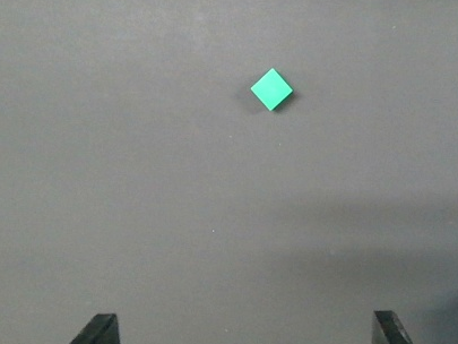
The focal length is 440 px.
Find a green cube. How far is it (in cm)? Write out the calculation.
Location: (273, 88)
Endpoints: (261, 78), (282, 101)
Size in pixels = √((282 - 261)² + (101 - 78)²) = 31 px
Real size ≈ 3.8 cm
Depth = focal length × real size / size in pixels = 440 × 3.8 / 31 = 53.9 cm
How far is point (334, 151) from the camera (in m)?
0.554
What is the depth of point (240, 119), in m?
0.552
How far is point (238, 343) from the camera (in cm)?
60.1
